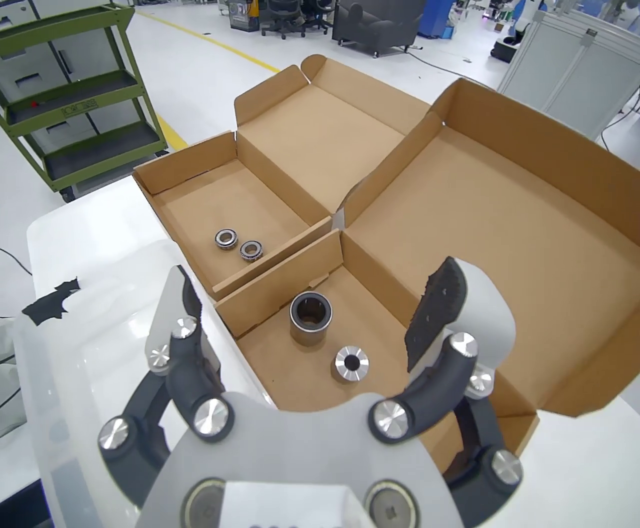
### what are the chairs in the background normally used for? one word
sitting

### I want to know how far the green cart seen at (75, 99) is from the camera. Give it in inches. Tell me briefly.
Approximately 40.4 inches.

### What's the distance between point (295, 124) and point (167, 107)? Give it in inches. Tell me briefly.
77.2 inches or so.

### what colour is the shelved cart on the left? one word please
green

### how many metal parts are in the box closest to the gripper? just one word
two

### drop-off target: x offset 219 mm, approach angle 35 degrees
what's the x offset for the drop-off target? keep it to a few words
219 mm

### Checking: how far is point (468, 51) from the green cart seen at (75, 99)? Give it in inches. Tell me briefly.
Just about 178.6 inches.

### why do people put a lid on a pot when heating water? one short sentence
it keeps the heat in so the water boils faster.

